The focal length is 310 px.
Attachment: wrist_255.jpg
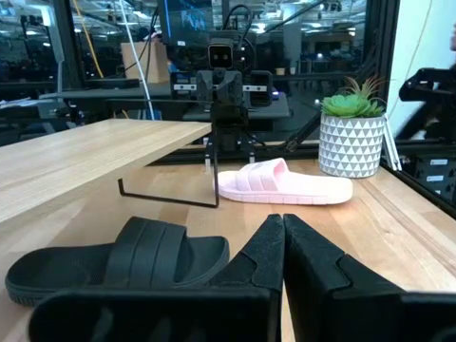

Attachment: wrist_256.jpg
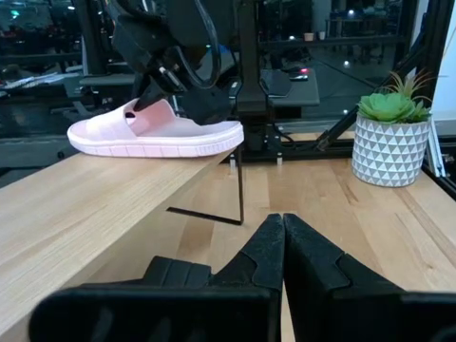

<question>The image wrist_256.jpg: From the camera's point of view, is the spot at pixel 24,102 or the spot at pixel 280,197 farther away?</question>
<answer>The spot at pixel 24,102.</answer>
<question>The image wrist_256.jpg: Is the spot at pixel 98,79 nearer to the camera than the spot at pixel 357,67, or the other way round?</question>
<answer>The spot at pixel 98,79.</answer>
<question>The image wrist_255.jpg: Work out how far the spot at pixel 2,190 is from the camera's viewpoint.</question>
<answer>10.3 in.</answer>
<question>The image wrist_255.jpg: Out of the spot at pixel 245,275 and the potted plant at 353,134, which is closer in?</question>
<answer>The spot at pixel 245,275.</answer>
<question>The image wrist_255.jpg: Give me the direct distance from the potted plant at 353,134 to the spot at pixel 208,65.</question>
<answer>12.5 in.</answer>
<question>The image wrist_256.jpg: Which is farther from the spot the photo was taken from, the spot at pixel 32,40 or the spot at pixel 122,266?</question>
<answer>The spot at pixel 32,40.</answer>
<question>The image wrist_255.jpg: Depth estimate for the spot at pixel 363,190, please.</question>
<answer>22.5 in.</answer>
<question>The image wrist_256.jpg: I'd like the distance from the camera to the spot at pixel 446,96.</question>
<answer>113.6 in.</answer>
